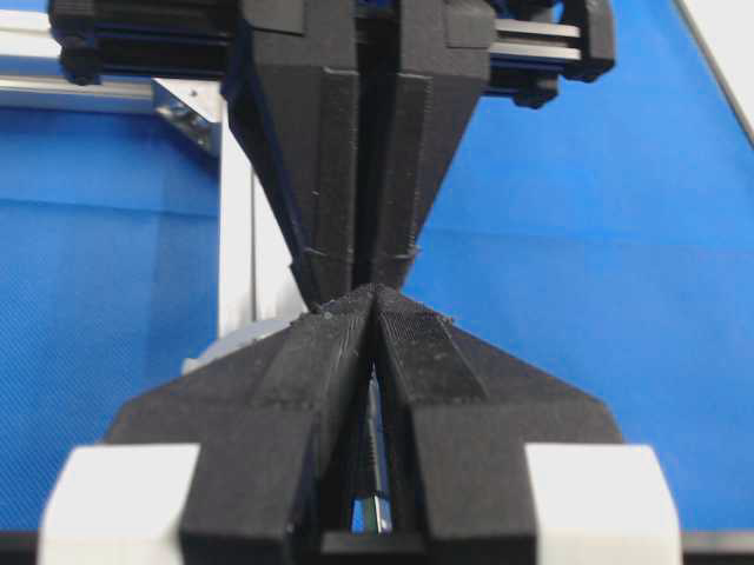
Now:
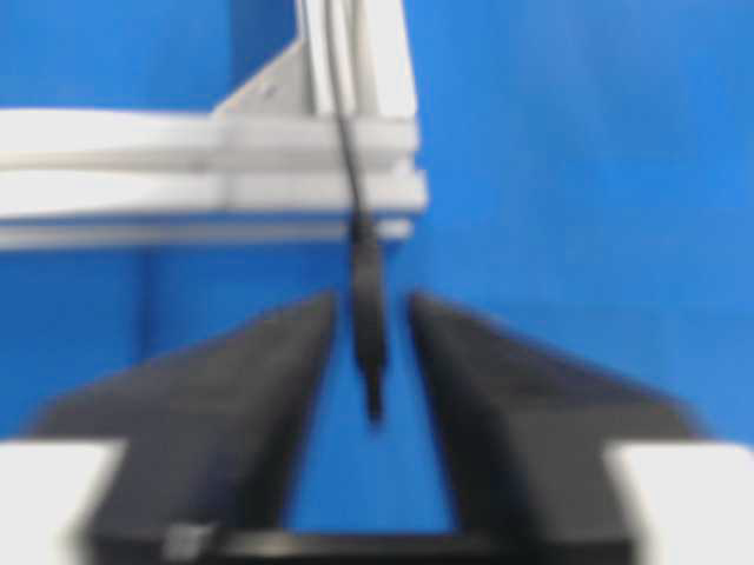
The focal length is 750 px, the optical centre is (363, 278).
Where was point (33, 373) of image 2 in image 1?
out of view
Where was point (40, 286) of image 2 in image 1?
out of view
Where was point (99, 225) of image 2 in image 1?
out of view
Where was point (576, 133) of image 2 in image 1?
out of view
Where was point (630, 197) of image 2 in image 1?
out of view
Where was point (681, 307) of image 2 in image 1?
out of view
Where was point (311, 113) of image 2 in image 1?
out of view
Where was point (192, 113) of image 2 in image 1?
out of view
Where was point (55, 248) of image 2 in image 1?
out of view
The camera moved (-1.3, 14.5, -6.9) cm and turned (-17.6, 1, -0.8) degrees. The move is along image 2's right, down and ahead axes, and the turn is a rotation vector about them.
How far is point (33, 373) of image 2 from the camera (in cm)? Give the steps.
Match in image 1: out of view, so can't triangulate
Estimated depth ≈ 19.3 cm
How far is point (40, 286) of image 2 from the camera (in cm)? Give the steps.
Match in image 1: out of view, so can't triangulate
Estimated depth ≈ 20.2 cm
